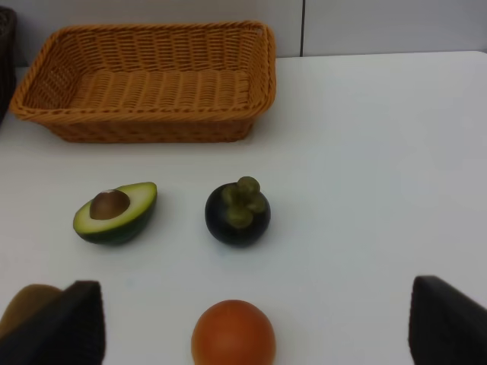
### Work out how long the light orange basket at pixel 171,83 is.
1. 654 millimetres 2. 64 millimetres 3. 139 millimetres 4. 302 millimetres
4

